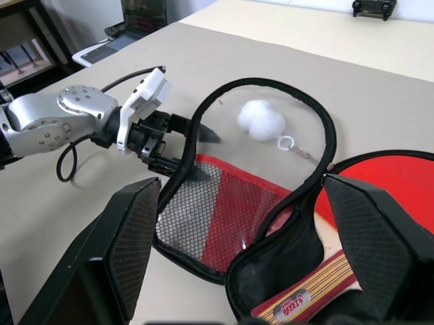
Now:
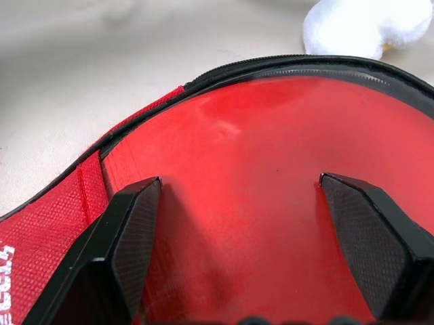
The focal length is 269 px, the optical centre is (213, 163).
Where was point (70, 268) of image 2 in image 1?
on the gripper
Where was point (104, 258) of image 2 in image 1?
on the gripper
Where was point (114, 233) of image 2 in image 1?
on the gripper
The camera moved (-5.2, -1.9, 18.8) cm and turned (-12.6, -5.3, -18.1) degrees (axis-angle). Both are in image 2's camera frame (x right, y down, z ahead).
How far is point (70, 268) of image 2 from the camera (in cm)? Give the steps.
In image 1: it moves with the camera, so can't triangulate
Depth ~ 5.8 cm
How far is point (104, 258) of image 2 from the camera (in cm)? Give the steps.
In image 1: it moves with the camera, so can't triangulate
Depth ~ 5.9 cm
